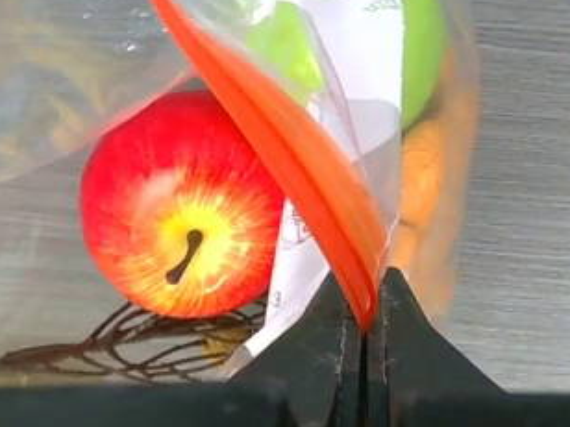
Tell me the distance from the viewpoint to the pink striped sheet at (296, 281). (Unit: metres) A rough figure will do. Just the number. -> Not visible
